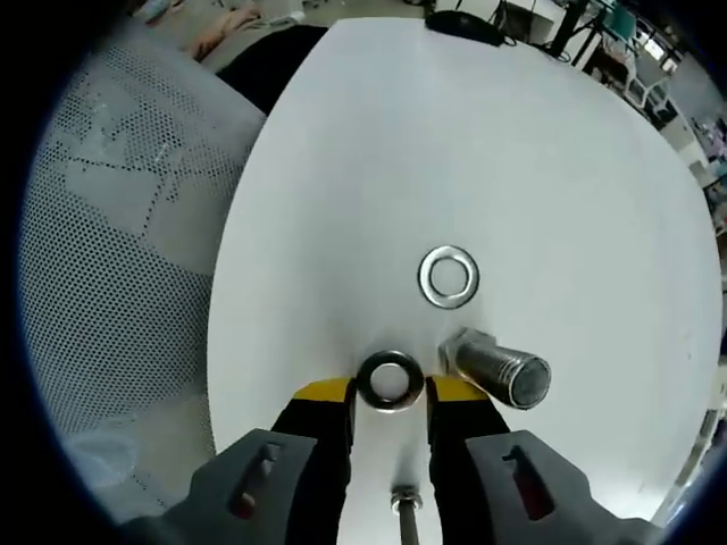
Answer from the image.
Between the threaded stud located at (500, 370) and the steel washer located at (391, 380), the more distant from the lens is the steel washer.
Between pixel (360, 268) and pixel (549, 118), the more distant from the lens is pixel (549, 118).
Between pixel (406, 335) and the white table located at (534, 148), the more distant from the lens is the white table located at (534, 148).
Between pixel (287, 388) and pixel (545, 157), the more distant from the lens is pixel (545, 157).
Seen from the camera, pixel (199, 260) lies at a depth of 15.4 centimeters.
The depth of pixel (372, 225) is 14.2 centimeters.
